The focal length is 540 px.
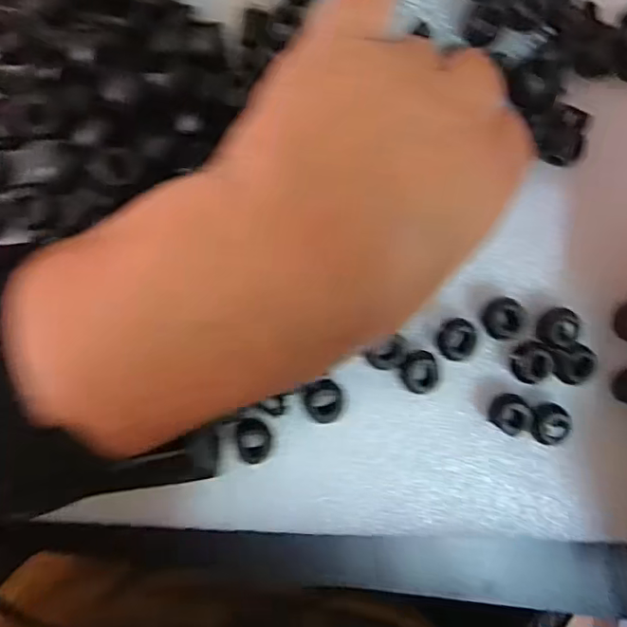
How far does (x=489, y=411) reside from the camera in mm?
237

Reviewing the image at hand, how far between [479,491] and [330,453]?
0.229 ft

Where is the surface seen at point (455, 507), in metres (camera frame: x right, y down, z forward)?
(0.063, 0.087, 0.243)

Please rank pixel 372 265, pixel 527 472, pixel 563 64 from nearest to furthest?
pixel 372 265
pixel 563 64
pixel 527 472

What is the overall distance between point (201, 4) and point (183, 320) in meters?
0.14

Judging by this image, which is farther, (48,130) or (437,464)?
(437,464)

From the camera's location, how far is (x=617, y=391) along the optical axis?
0.800ft

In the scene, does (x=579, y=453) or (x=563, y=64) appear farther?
(x=579, y=453)

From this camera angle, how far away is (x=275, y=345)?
0.432 ft

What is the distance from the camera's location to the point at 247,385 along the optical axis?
0.13 meters

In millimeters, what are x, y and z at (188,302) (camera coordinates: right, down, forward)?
(-30, -3, 127)

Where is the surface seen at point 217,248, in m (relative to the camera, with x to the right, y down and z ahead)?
(-0.023, -0.015, 0.127)

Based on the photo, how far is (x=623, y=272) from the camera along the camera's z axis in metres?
0.24

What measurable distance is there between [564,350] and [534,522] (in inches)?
3.16

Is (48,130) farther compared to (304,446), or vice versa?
(304,446)

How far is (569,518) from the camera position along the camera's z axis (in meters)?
0.25

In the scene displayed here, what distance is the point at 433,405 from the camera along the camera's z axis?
0.24 meters

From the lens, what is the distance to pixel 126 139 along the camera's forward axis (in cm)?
18.8

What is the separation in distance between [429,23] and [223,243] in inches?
5.79

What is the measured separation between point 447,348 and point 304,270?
0.379 feet

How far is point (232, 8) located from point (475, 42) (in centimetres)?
9.7

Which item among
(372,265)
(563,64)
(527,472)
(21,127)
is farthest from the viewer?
(527,472)

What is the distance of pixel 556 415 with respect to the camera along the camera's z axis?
0.757 feet
